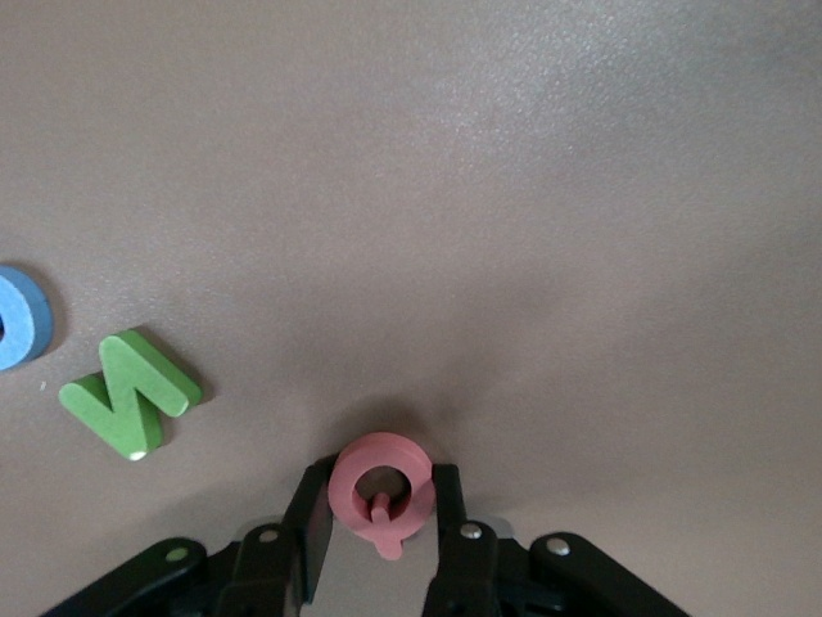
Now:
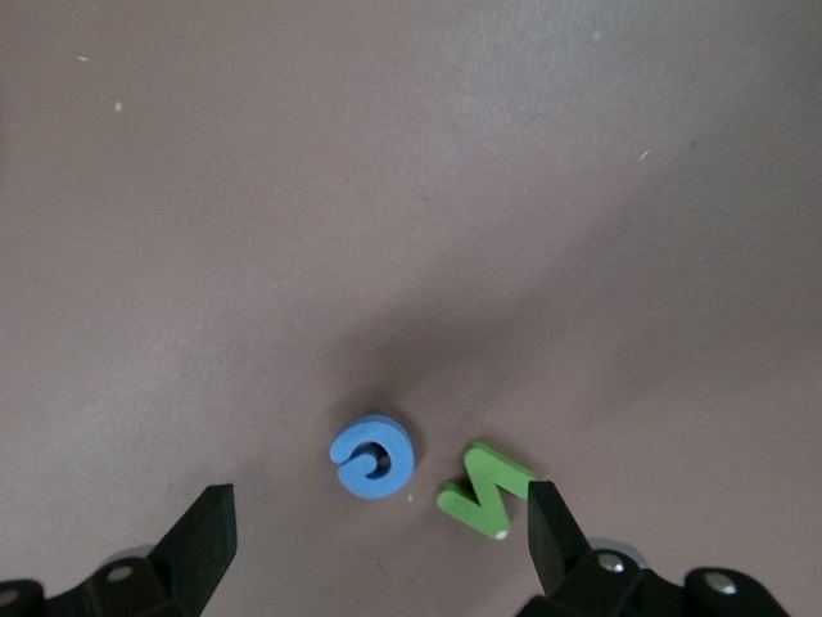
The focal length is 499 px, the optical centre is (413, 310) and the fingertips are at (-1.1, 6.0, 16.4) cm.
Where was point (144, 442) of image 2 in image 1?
out of view
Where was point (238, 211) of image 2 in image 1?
out of view
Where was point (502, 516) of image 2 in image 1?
[139, 431]
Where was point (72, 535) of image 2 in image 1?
out of view
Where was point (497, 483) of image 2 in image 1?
[137, 388]
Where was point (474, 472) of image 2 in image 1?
[109, 366]
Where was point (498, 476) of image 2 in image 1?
[141, 379]
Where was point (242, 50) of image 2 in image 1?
out of view
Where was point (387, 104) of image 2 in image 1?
out of view
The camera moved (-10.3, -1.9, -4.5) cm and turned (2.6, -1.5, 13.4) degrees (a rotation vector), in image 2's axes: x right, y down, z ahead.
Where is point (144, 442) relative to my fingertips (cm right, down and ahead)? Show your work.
Match in image 1: out of view, so can't triangulate
Depth ≈ 20.3 cm
Right of the camera ≈ -11.1 cm
Down from the camera ≈ 5.4 cm
Offset = (right, down, depth) - fingertips = (-11.1, 5.4, 20.3) - (-1.1, 6.0, 16.4) = (-10.0, -0.6, 3.9) cm
Would the fingertips close on that exact spot? no
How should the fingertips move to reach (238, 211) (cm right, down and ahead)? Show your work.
Match in image 1: out of view, so can't triangulate
Depth ≈ 18.8 cm
Right of the camera = (x - centre x) × depth / focal length = (238 - 413) × 18.8 / 499 = -6.6 cm
Down from the camera = (y - centre y) × depth / focal length = (211 - 310) × 18.8 / 499 = -3.7 cm
Offset = (right, down, depth) - fingertips = (-6.6, -3.7, 18.8) - (-1.1, 6.0, 16.4) = (-5.5, -9.7, 2.4) cm
Would the fingertips close on that exact spot? no
